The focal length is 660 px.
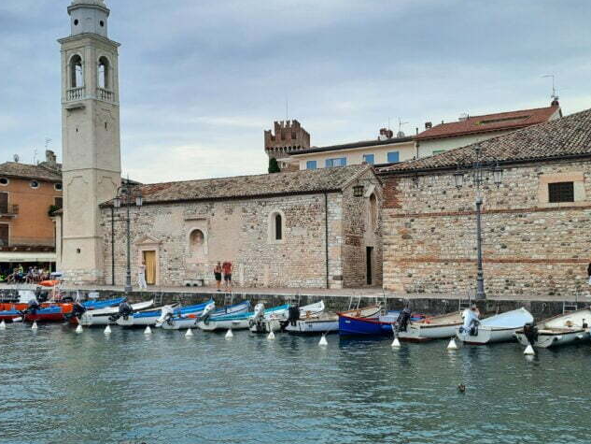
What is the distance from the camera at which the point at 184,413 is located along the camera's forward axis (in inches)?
444

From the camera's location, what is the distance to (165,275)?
3793 centimetres

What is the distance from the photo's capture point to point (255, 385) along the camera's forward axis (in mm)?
13876

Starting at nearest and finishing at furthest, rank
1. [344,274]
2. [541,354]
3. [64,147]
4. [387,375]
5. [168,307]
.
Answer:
[387,375]
[541,354]
[168,307]
[344,274]
[64,147]

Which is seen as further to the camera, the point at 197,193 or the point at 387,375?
the point at 197,193

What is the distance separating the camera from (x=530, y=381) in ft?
46.6

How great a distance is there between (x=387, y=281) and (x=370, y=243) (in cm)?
567

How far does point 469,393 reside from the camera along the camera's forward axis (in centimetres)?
1290

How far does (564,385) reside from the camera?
1376 centimetres

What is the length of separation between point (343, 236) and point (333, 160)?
24.1 m

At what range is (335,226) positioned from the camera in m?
32.5

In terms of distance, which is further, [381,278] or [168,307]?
[381,278]

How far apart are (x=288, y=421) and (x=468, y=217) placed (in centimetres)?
1888

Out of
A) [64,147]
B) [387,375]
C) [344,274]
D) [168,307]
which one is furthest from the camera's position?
[64,147]

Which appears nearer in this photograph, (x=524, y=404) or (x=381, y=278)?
(x=524, y=404)

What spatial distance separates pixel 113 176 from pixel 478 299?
83.8 ft

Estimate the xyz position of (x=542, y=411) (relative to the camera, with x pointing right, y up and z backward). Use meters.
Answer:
(4.15, -3.19, -11.46)

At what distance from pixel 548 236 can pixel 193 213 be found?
1860 cm

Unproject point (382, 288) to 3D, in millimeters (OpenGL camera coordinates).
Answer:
(4182, -3227, -32591)

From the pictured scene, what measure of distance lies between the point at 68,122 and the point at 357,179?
60.7ft

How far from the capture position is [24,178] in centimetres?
4922

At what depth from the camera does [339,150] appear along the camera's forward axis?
55427 millimetres

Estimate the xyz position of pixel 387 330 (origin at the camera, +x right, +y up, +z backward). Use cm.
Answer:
(301, -356, -2200)
